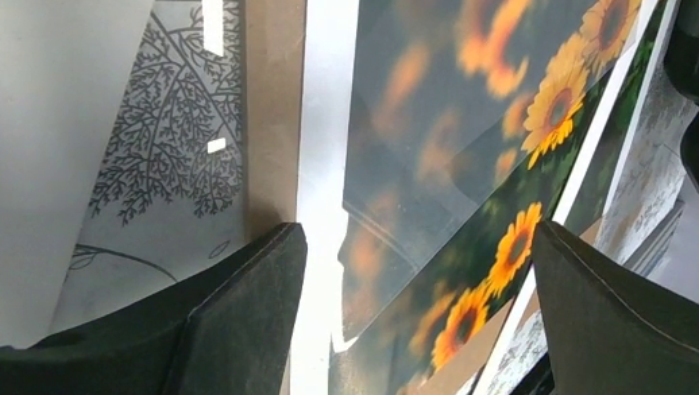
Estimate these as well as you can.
Question: In three-dimensional space, how far apart are pixel <622, 119> and pixel <77, 232>?
Answer: Around 31.8 cm

Question: How far off is pixel <77, 232> from whoever took this picture?
Answer: Around 11.4 cm

Question: Is it pixel <267, 388> or pixel <622, 119> that's closer to the camera?
Answer: Pixel <267, 388>

